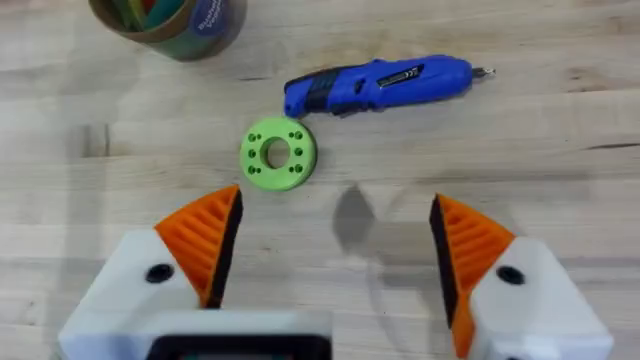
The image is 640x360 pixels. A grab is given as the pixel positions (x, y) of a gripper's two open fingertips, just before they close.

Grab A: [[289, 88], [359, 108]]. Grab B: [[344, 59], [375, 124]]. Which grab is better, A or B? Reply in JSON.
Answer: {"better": "B", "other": "finger_hits_object"}

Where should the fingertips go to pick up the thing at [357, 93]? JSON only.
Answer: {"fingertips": [[319, 67], [351, 125]]}

